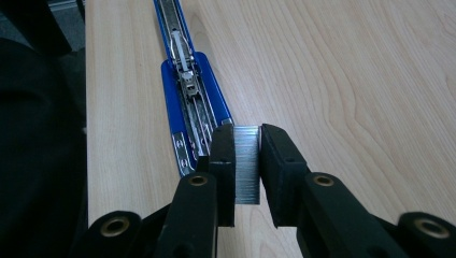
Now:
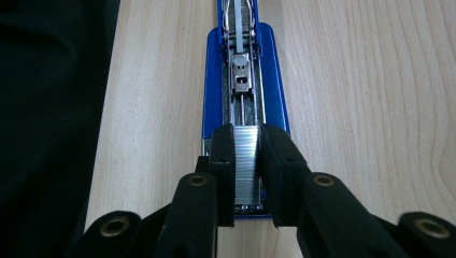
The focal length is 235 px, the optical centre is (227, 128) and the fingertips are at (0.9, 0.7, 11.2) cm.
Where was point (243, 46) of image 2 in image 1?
[187, 67]
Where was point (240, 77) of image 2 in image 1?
[189, 86]
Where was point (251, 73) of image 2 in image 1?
[196, 83]
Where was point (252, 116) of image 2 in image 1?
[203, 110]
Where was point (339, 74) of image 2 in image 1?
[256, 76]
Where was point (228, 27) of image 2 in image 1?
[174, 56]
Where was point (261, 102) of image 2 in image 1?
[207, 100]
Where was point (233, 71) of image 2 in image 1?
[184, 83]
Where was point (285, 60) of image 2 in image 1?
[219, 73]
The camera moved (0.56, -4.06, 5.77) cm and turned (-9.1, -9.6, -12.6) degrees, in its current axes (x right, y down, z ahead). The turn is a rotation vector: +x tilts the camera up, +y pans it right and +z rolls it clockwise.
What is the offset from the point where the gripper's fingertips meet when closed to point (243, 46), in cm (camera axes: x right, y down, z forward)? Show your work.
Match in image 1: (187, 67)
Lens distortion: small
Without the rotation = (187, 67) rotated by (9.1, 9.6, 12.6) degrees = (244, 23)
Parallax in y = 23 − 46 = -23 px
Pixels from centre = 23 − 128 = -105 px
Depth = (focal length × move down − pixels from centre × move ahead) ÷ parallax = (235 × (-4.06) − (-105) × 5.77) ÷ (-23) = (-954.1 − (-605.85)) ÷ (-23) = -348.25 ÷ (-23) = 15.1 cm
Right of the camera = (x − centre x) × depth ÷ focal length = (243 − 227) × 15.1 ÷ 235 = 1.0 cm
Down from the camera = (y − centre y) × depth ÷ focal length = (46 − 128) × 15.1 ÷ 235 = -5.3 cm
From the fingertips = (right, down, depth) − fingertips = (1.0, -5.3, 15.1) − (0.9, 0.7, 11.2) = (0.1, -6.0, 3.9) cm
Between the fingers? no
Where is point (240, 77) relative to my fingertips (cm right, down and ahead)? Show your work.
Match in image 1: (189, 86)
Lens distortion: small
Without the rotation = (189, 86) rotated by (9.1, 9.6, 12.6) degrees = (242, 44)
Parallax in y = 44 − 77 = -33 px
Pixels from centre = 44 − 128 = -84 px
Depth = (focal length × move down − pixels from centre × move ahead) ÷ parallax = (235 × (-4.06) − (-84) × 5.77) ÷ (-33) = (-954.1 − (-484.68)) ÷ (-33) = -469.42 ÷ (-33) = 14.2 cm
Right of the camera = (x − centre x) × depth ÷ focal length = (240 − 227) × 14.2 ÷ 235 = 0.8 cm
Down from the camera = (y − centre y) × depth ÷ focal length = (77 − 128) × 14.2 ÷ 235 = -3.1 cm
From the fingertips = (right, down, depth) − fingertips = (0.8, -3.1, 14.2) − (0.9, 0.7, 11.2) = (-0.1, -3.8, 3.0) cm
Between the fingers? no
